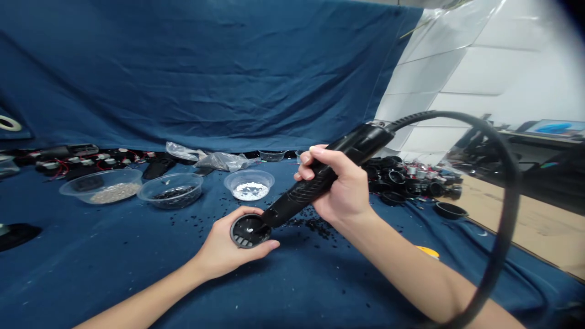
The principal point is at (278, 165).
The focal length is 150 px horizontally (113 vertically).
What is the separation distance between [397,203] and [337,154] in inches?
16.90

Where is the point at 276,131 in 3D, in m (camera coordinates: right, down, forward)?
(-0.010, -0.199, 0.646)

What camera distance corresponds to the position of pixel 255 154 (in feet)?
2.26

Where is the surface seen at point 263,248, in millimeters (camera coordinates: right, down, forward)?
(-20, 146, 192)

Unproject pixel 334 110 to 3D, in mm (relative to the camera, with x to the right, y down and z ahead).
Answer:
(226, -299, 601)

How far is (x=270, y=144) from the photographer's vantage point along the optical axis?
67.2cm

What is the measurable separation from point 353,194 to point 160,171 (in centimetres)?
61.4

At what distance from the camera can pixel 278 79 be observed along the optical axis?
502 millimetres

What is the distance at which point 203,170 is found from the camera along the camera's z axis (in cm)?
56.0

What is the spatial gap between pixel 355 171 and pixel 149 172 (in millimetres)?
620

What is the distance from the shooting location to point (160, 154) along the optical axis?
0.61 meters

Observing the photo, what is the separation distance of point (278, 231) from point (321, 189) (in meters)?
0.22

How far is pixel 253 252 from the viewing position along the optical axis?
18.9cm

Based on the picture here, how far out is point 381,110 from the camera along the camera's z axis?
59.8 cm

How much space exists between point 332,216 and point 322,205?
18mm

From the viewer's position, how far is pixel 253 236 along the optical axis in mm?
218

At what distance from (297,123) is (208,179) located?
0.46 meters

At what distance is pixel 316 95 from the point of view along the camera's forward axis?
21.70 inches
